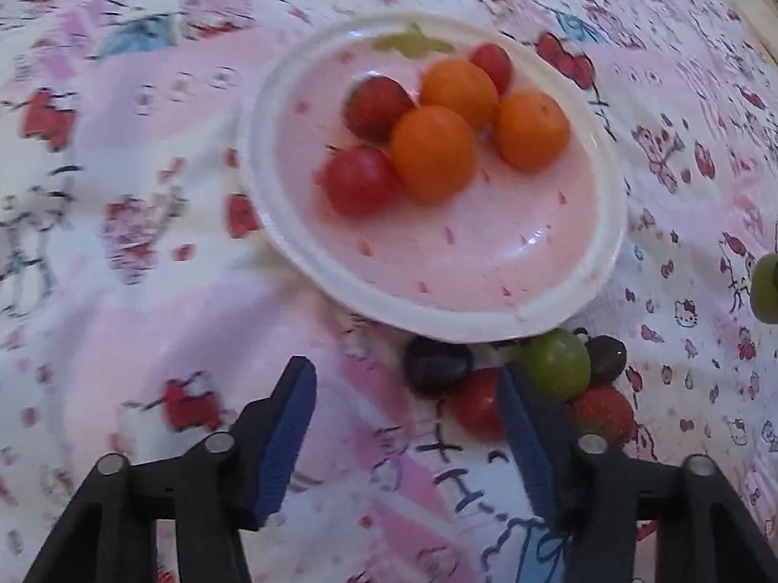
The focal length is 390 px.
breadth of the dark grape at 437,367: 1.0 inches
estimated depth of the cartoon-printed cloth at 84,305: 4.7 inches
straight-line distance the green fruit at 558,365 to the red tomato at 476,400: 1.5 inches
